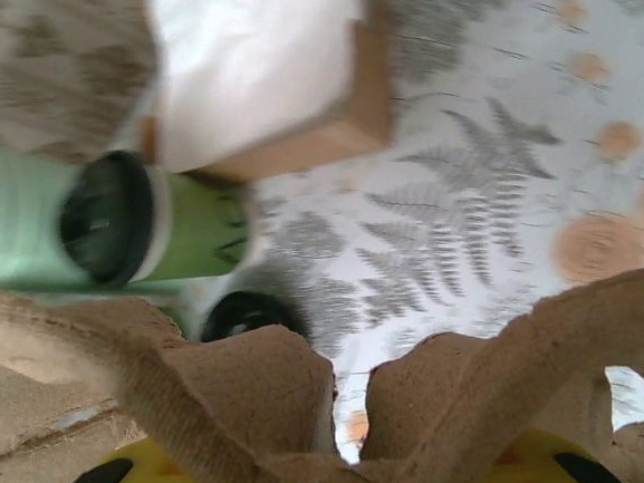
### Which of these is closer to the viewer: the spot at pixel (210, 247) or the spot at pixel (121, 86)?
The spot at pixel (210, 247).

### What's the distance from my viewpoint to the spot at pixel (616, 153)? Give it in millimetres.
212 mm.

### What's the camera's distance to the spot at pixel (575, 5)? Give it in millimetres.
229 mm.

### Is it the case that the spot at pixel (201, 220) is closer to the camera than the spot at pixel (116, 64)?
Yes.

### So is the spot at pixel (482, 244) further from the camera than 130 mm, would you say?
Yes.

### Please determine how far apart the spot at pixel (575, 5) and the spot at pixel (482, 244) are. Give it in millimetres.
139 mm.

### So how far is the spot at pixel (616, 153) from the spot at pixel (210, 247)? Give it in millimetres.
248 mm.

